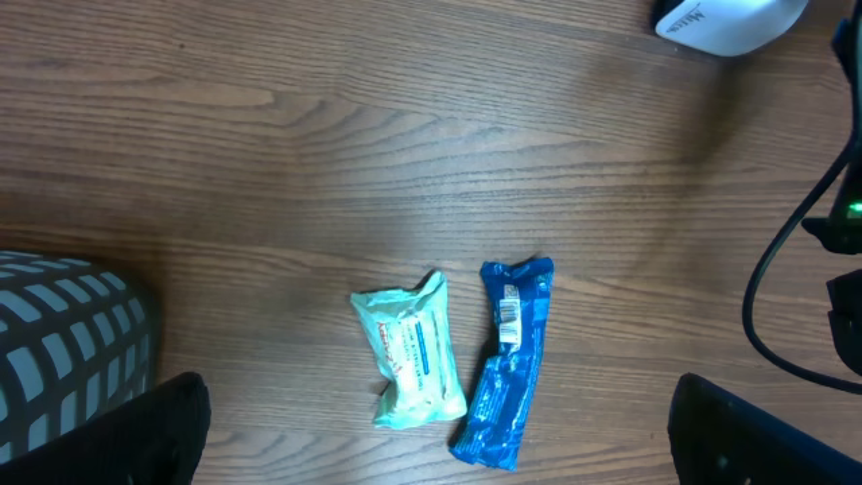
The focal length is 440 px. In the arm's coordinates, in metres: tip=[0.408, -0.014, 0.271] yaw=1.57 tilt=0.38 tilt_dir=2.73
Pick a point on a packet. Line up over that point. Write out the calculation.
Packet: pixel (402, 314)
Where the gripper would land: (381, 248)
Gap right in the image ≈ 0.015 m
Gap up in the image ≈ -0.049 m
Image right, in the arm's axes = (cos(yaw), sin(yaw)) = (cos(1.57), sin(1.57)) = (0.001, 1.000)
Image up, in the arm's axes = (-sin(yaw), cos(yaw)) = (-1.000, 0.001)
Move = gap right × image right + gap up × image up = 0.015 × (0.001, 1.000) + (-0.049) × (-1.000, 0.001) = (0.049, 0.015) m
New position = tip + move = (0.408, -0.014) + (0.049, 0.015) = (0.457, 0.001) m
Distance to move = √(0.049² + 0.015²) = 0.051 m
Lined up before the move (within 0.02 m)? 0.051 ≥ 0.02, so no
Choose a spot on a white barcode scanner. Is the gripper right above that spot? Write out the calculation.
White barcode scanner: pixel (722, 27)
Where the gripper would land: (381, 248)
Gap right in the image ≈ 0.267 m
Gap up in the image ≈ 0.179 m
Image right, in the arm's axes = (cos(yaw), sin(yaw)) = (cos(1.57), sin(1.57)) = (0.001, 1.000)
Image up, in the arm's axes = (-sin(yaw), cos(yaw)) = (-1.000, 0.001)
Move = gap right × image right + gap up × image up = 0.267 × (0.001, 1.000) + 0.179 × (-1.000, 0.001) = (-0.179, 0.267) m
New position = tip + move = (0.408, -0.014) + (-0.179, 0.267) = (0.229, 0.253) m
Distance to move = √((-0.179)² + 0.267²) = 0.321 m
Lined up (within 0.02 m)? 0.321 ≥ 0.02, so no
